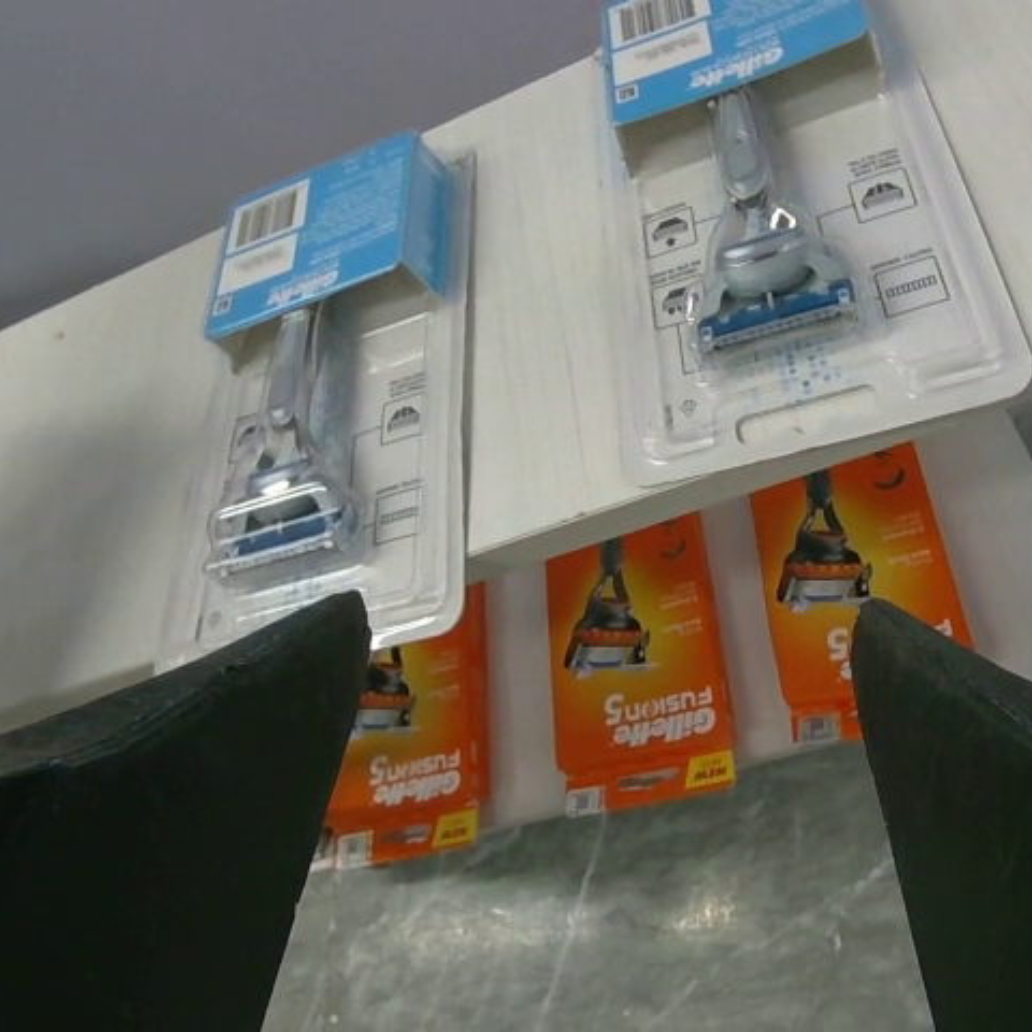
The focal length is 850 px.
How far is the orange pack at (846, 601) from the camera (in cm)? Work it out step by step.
Actual span ≈ 9.9 cm
Edges: (770, 622), (950, 573)
Apparent span = √((950 − 770)² + (622 − 573)²) = 187 px
Distance from the camera = focal length × actual span / apparent span = 850 × 9.9 / 187 = 45.0 cm
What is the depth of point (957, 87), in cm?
24.8
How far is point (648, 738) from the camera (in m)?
0.463
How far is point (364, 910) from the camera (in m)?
0.570
